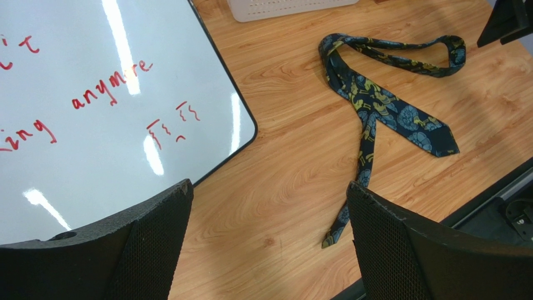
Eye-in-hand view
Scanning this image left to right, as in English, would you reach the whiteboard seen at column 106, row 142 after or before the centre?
before
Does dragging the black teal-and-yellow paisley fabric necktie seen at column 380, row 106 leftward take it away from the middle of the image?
no
